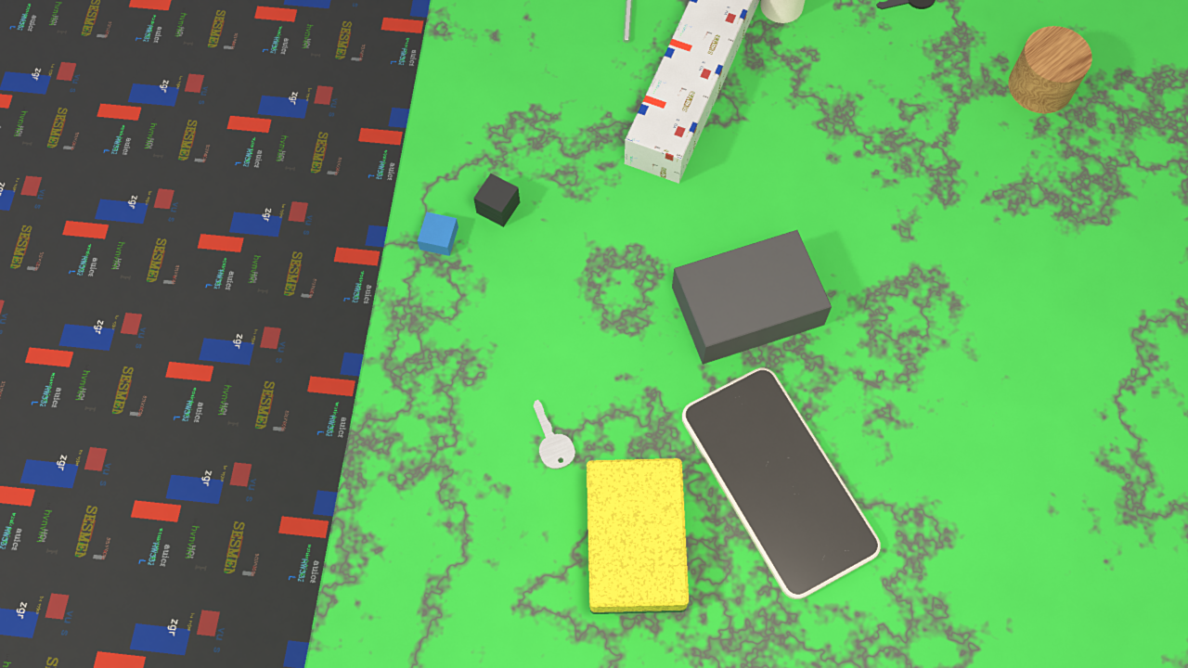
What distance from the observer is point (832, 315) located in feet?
3.165

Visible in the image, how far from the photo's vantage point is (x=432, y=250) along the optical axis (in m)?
0.981

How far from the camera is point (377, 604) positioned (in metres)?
0.887

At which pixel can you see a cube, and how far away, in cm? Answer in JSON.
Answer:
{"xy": [497, 199], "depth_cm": 97.5}

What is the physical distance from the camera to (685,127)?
98.2cm

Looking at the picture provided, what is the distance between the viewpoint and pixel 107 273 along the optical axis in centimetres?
175.5

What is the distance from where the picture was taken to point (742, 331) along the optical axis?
92.2 centimetres

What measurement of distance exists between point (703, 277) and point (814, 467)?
153 millimetres

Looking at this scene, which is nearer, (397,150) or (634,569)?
(634,569)

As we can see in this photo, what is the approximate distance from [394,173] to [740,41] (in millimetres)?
857

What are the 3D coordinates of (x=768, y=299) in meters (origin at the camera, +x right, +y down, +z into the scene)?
(0.122, -0.024, 0.932)

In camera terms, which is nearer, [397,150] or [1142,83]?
[1142,83]

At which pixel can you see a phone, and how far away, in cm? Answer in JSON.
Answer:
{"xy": [781, 483], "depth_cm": 90.8}

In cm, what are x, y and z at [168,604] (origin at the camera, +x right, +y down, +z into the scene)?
(-51.0, 32.4, 158.9)

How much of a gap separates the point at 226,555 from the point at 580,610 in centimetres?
85.2

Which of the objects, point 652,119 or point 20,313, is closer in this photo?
point 652,119

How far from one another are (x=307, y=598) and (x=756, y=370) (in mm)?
848

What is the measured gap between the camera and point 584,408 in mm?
938

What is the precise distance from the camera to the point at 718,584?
891 mm
